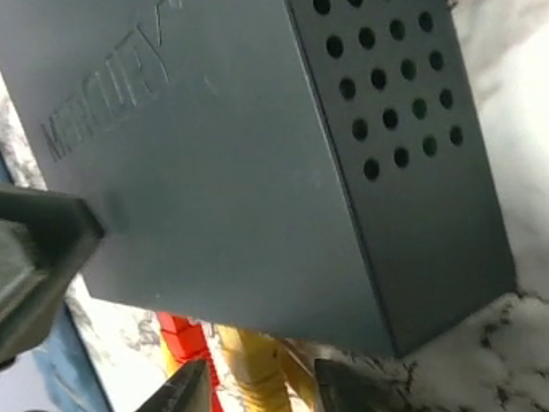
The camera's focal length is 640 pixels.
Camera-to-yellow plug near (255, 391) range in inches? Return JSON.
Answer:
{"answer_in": 5.9}
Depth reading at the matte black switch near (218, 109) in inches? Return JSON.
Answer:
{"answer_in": 3.6}
